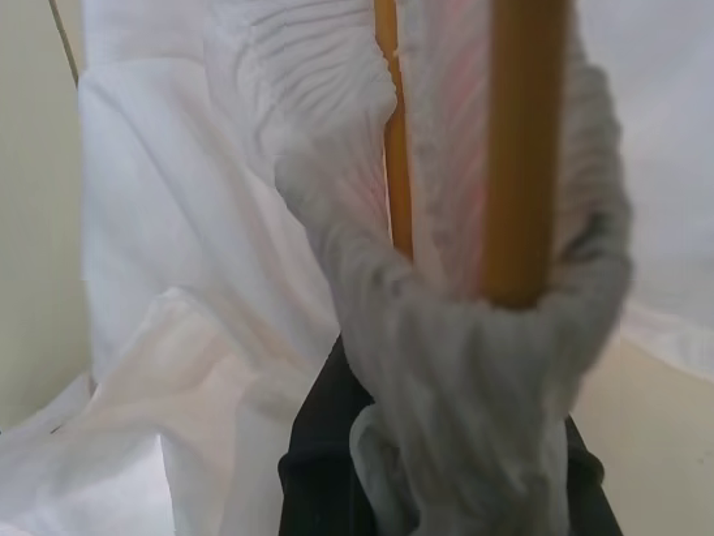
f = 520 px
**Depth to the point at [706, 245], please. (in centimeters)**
It's 11.5 cm away.

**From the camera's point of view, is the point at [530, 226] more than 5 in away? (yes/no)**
no

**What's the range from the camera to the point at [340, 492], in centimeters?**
Depth: 6.2 cm.

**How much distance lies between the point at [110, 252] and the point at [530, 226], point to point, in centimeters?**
Best guess: 15.9 cm.

